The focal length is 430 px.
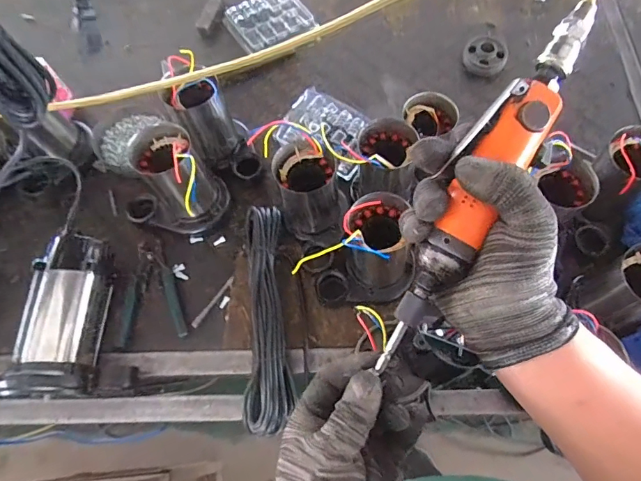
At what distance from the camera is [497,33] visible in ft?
3.048

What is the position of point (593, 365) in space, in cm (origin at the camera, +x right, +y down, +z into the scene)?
(18.0, 8.2, 26.7)

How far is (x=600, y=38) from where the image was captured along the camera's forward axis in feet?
2.755

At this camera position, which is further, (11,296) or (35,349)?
(11,296)

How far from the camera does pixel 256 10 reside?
0.968 metres

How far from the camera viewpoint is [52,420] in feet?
2.229

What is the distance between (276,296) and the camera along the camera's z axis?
0.681m

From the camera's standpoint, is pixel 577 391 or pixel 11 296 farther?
pixel 11 296

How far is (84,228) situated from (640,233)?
918 millimetres

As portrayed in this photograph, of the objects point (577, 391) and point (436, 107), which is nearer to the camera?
point (577, 391)

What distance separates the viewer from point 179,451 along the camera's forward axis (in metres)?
1.450

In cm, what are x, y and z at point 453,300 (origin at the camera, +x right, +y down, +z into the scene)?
(9.2, 4.1, 28.7)

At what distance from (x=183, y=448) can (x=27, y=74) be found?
51.05 inches

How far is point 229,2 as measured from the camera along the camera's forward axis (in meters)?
0.986

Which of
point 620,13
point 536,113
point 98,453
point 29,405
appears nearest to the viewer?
point 536,113

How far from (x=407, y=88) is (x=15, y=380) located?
0.824 meters

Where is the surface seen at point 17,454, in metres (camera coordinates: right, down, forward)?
(-0.901, 0.641, 1.373)

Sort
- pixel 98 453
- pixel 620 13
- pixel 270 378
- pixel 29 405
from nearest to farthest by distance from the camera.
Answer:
1. pixel 270 378
2. pixel 29 405
3. pixel 620 13
4. pixel 98 453

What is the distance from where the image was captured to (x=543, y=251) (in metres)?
0.248

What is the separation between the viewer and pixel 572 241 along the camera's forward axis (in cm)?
69.4

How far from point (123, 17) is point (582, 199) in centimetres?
100.4

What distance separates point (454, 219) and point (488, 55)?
76.3cm
